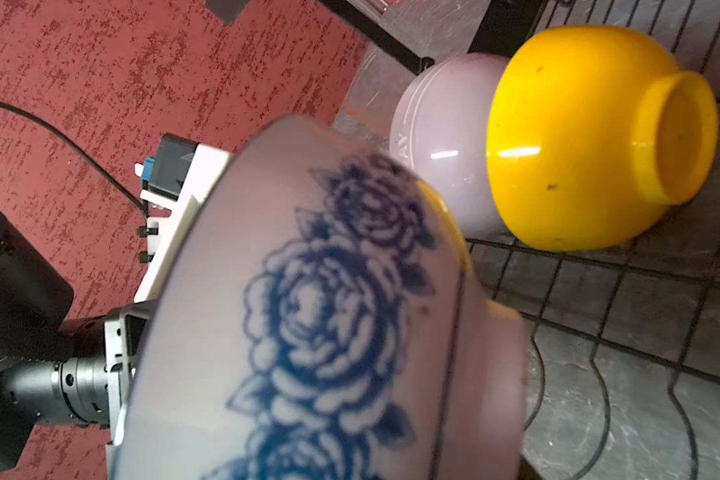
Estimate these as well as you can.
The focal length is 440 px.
The blue-white floral bowl at (317, 454) lies, in relation to the glossy yellow bowl at (602, 121), on the left side of it in the image.
Vertical direction in the photo, the blue-white floral bowl at (317, 454) to the glossy yellow bowl at (602, 121): up.
With the glossy yellow bowl at (602, 121) as reference, camera depth of the blue-white floral bowl at (317, 454): closer.
